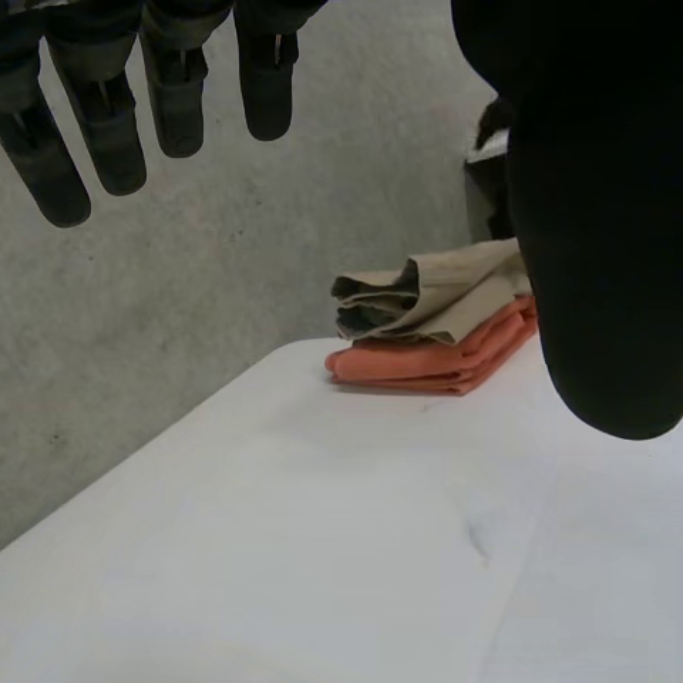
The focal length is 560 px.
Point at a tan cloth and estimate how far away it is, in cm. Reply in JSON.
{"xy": [444, 292], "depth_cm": 56.1}
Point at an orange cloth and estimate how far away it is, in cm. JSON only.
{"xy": [424, 366], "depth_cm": 58.8}
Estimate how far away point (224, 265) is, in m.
0.91
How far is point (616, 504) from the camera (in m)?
0.37
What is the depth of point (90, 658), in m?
0.40
